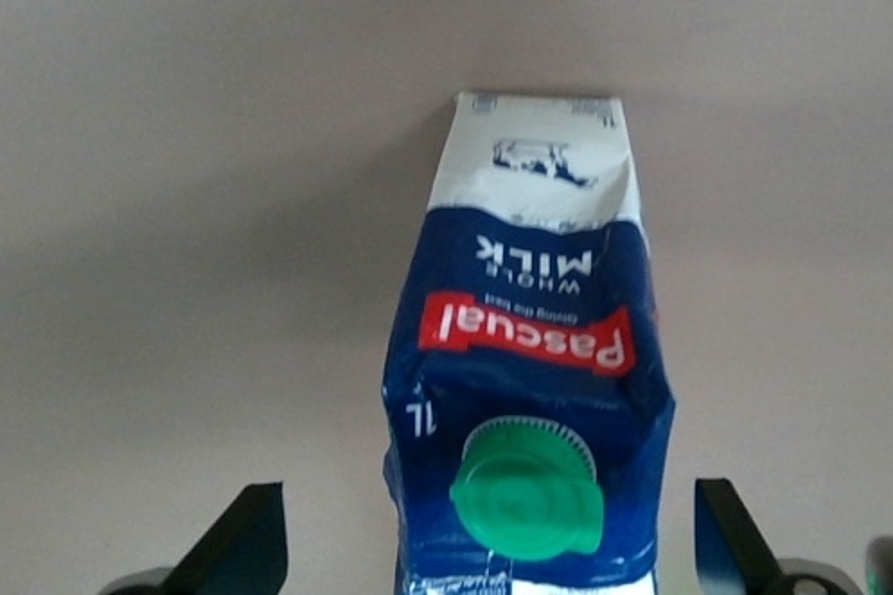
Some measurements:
Q: Is the green cap positioned less than 3 cm from the arm's fingertips? Yes or no?
A: yes
